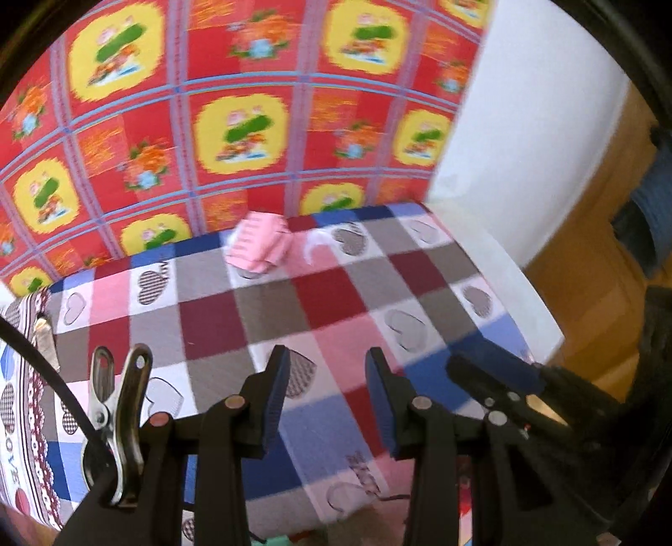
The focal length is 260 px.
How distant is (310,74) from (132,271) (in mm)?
357

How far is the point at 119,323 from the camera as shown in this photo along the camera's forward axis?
0.825 feet

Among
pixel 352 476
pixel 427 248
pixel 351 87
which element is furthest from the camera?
pixel 427 248

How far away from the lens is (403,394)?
8.5 cm

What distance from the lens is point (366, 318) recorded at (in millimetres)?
308

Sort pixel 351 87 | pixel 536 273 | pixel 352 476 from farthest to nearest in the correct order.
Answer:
1. pixel 536 273
2. pixel 351 87
3. pixel 352 476

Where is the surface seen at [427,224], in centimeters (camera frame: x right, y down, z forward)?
(19.0, -11.6, 44.0)

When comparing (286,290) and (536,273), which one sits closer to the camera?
(286,290)

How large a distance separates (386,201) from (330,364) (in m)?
0.336

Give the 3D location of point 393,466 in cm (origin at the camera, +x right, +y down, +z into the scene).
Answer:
(6.9, 17.9, 20.5)

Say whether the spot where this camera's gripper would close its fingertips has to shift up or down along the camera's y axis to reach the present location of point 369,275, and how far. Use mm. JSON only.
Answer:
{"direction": "up", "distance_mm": 51}

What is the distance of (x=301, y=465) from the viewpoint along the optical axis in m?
0.199

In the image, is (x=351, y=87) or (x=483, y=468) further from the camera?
(x=351, y=87)

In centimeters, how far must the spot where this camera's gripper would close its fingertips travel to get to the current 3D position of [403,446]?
7.2

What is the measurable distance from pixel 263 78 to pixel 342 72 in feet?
0.326

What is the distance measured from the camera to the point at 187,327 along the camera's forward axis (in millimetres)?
268

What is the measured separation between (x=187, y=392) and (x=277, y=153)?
311 mm

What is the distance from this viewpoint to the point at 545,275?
1239 millimetres

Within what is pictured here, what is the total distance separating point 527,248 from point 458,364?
5.104ft

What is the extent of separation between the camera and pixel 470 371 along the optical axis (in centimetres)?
12.2

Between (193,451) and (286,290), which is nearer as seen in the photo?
(193,451)

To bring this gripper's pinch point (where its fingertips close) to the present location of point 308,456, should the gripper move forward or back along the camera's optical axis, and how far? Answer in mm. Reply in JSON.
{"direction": "forward", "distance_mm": 76}

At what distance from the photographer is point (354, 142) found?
337 millimetres

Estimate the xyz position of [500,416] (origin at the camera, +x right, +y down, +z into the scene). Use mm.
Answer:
(60, 44, 64)

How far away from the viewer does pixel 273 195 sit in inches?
14.32

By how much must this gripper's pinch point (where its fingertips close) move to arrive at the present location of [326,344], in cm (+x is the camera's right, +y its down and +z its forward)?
(0.3, 2.9, 15.1)

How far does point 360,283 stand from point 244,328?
0.522ft
